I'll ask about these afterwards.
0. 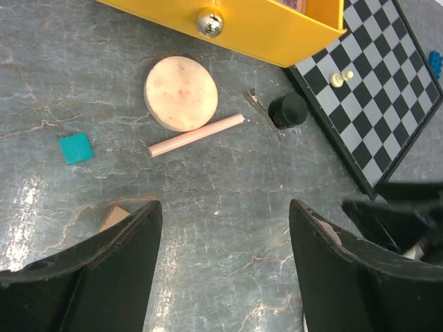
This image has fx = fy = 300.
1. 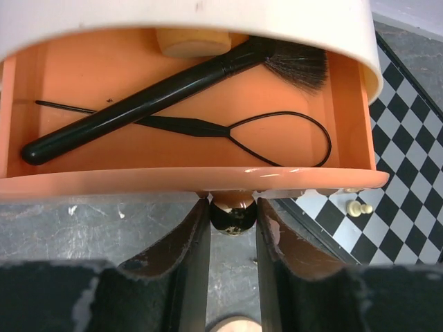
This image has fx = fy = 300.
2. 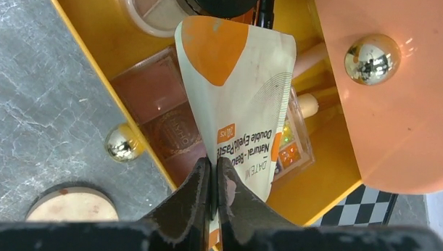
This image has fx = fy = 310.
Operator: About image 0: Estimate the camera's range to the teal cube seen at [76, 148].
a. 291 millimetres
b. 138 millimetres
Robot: a
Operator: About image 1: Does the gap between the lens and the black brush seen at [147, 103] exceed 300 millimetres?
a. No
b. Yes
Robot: a
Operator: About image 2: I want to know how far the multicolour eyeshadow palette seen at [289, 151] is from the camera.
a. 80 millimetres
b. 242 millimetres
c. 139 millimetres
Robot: b
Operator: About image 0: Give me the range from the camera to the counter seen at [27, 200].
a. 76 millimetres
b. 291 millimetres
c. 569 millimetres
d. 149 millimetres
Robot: b
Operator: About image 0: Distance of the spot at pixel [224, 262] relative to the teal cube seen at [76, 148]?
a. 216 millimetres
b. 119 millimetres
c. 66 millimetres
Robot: a
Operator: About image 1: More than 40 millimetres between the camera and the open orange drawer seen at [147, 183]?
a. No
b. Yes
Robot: b
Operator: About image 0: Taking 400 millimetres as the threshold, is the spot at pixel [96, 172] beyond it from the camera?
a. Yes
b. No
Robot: b
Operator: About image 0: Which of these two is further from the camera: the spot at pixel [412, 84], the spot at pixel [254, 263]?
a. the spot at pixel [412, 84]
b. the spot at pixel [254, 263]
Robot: a
